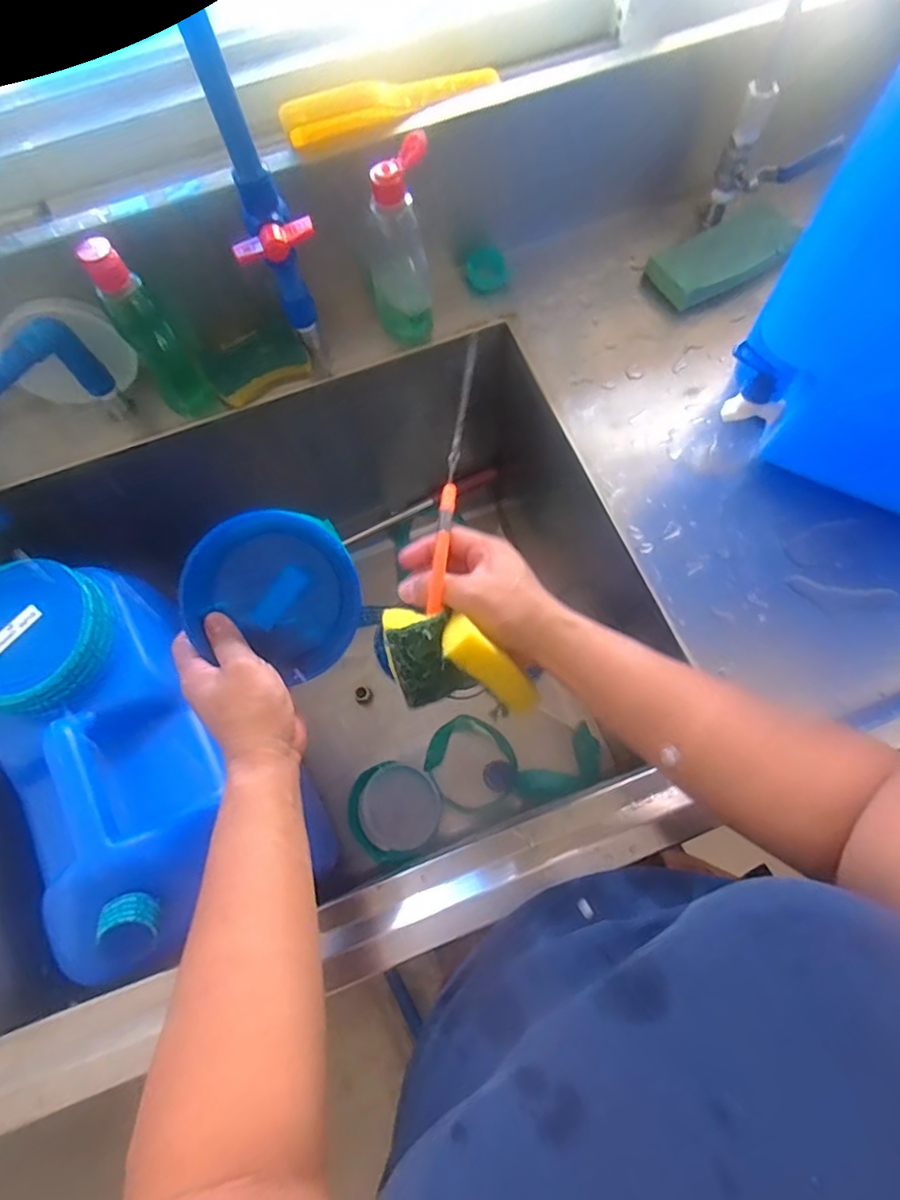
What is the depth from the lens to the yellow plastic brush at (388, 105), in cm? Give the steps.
Edges: (284, 133), (494, 69)
Physical span across the view ≈ 18.3 cm
Apparent span = √((494 − 284)² + (133 − 69)²) = 220 px
Focal length ≈ 590 px
Distance = focal length × physical span / apparent span = 590 × 18.3 / 220 = 49.1 cm
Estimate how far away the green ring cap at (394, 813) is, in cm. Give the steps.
Edges: (393, 761), (393, 864)
Physical span across the view ≈ 14.1 cm
Apparent span = 864 − 761 = 103 px
Distance = focal length × physical span / apparent span = 590 × 14.1 / 103 = 80.8 cm
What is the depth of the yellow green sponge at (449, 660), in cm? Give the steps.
Edges: (392, 675), (531, 681)
Physical span across the view ≈ 9.7 cm
Apparent span = √((531 − 392)² + (681 − 675)²) = 139 px
Distance = focal length × physical span / apparent span = 590 × 9.7 / 139 = 41.2 cm
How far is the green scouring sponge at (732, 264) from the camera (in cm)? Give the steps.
Edges: (657, 293), (790, 220)
Physical span across the view ≈ 16.0 cm
Apparent span = √((790 − 657)² + (293 − 220)²) = 152 px
Distance = focal length × physical span / apparent span = 590 × 16.0 / 152 = 62.1 cm
